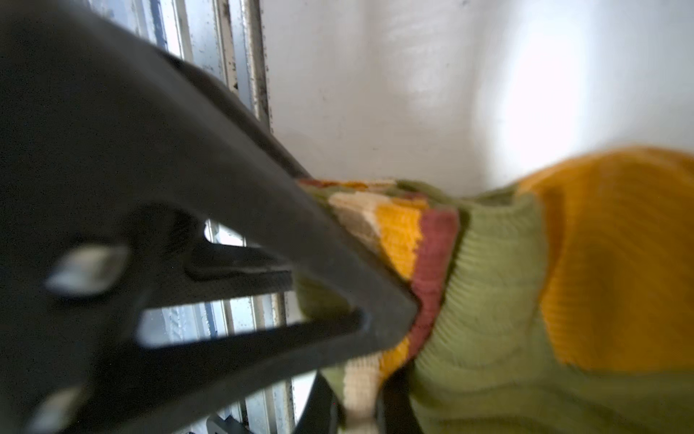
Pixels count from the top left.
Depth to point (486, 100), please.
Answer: 6.8 cm
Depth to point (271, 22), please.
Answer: 9.5 cm
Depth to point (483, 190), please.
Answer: 7.3 cm
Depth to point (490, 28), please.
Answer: 6.3 cm
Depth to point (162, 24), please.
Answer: 12.1 cm
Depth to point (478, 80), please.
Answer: 6.7 cm
